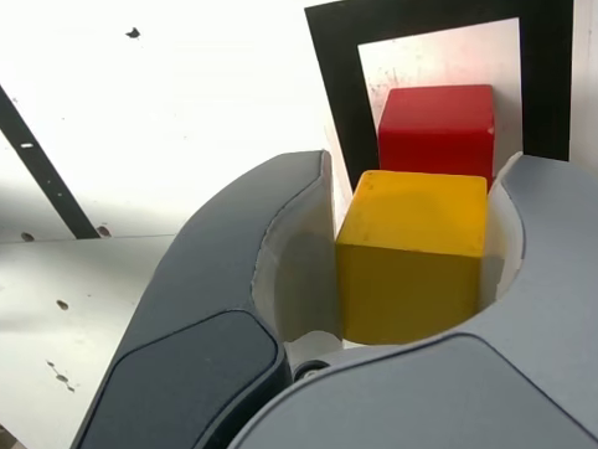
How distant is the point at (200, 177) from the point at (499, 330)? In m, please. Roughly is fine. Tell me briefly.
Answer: Somewhere around 0.21m.
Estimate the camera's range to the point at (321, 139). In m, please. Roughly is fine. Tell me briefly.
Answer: It's about 0.22m away.
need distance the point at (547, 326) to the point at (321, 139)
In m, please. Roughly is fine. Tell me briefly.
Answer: Just about 0.17m.
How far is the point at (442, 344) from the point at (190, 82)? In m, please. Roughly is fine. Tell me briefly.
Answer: Roughly 0.19m.
